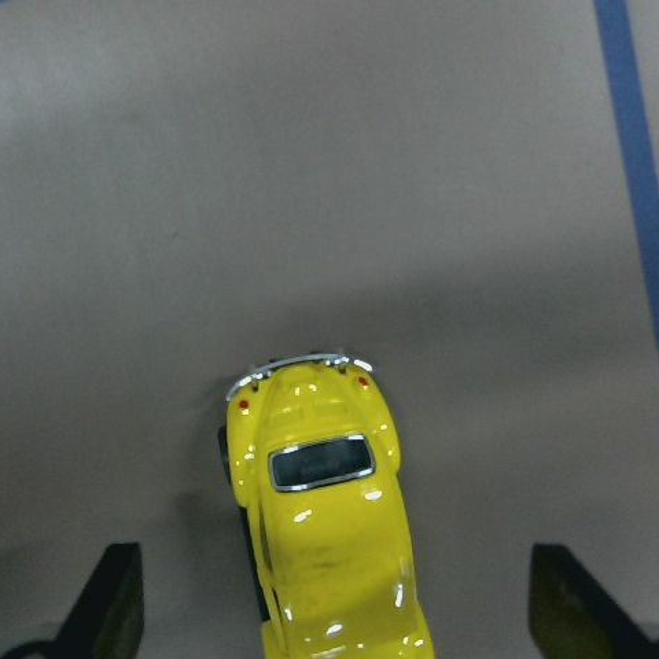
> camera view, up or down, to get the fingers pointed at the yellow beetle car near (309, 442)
up
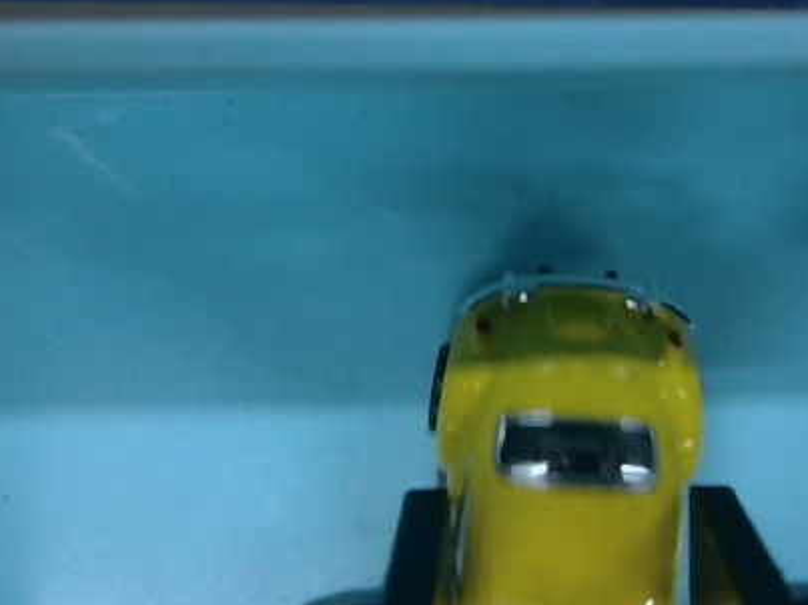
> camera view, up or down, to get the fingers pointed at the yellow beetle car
up
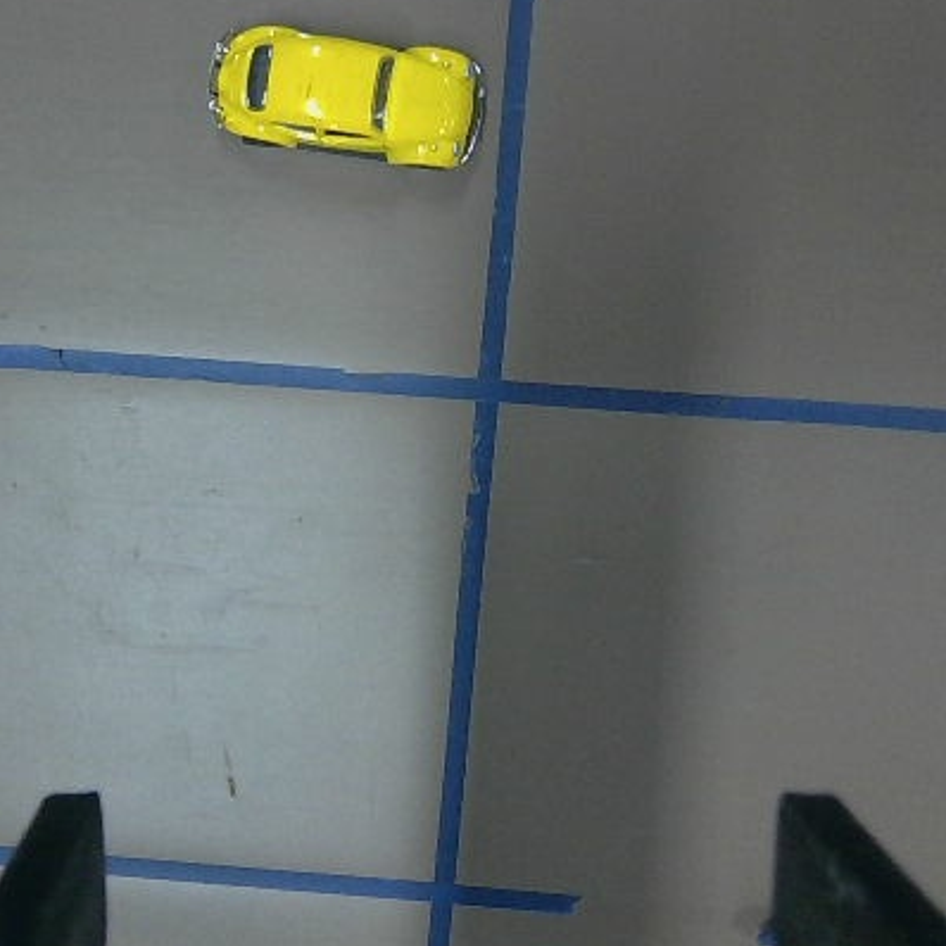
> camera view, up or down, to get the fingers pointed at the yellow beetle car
up
